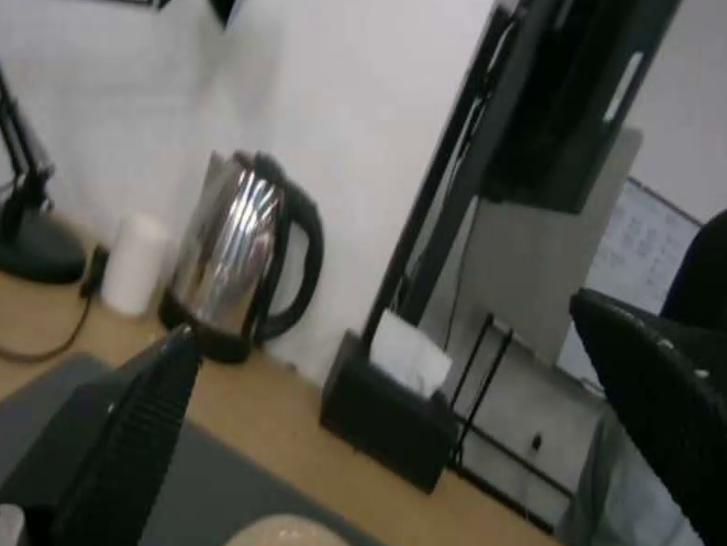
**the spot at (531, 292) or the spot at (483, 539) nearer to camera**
Going with the spot at (483, 539).

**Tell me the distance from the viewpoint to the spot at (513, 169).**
I'd say 854 mm.

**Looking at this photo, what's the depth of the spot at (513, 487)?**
The camera is 2959 mm from the spot at (513, 487).

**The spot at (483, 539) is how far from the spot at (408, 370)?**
227 mm or so.

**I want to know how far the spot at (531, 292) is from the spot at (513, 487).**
Somewhere around 1631 mm.

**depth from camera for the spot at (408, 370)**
It's about 750 mm away.

